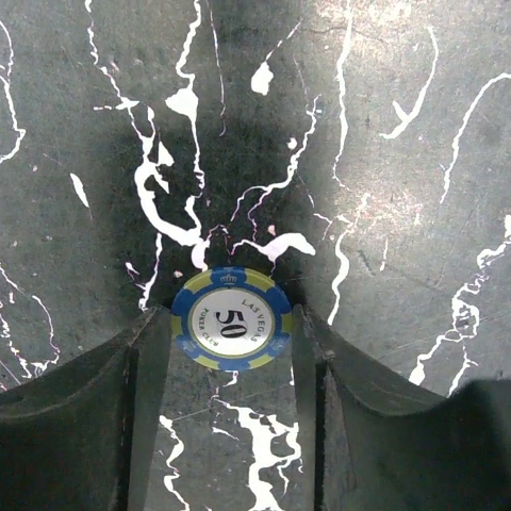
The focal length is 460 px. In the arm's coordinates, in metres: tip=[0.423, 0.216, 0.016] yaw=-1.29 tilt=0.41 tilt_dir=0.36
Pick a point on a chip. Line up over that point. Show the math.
Chip: pixel (231, 318)
Spot straight below the gripper: (228, 314)
Gap right in the image ≈ 0.001 m
Gap up in the image ≈ 0.000 m
Image right, in the arm's axes = (cos(yaw), sin(yaw)) = (cos(-1.29), sin(-1.29)) = (0.277, -0.961)
Image up, in the arm's axes = (-sin(yaw), cos(yaw)) = (0.961, 0.277)
Move = gap right · image right + gap up · image up = 0.001 · (0.277, -0.961) + 0.000 · (0.961, 0.277) = (0.000, -0.001) m
Goal = tip + move = (0.423, 0.216) + (0.000, -0.001) = (0.423, 0.215) m
Distance to move = √(0.000² + (-0.001)²) = 0.001 m
Lined up already (within 0.02 m)? 0.001 < 0.02, so yes
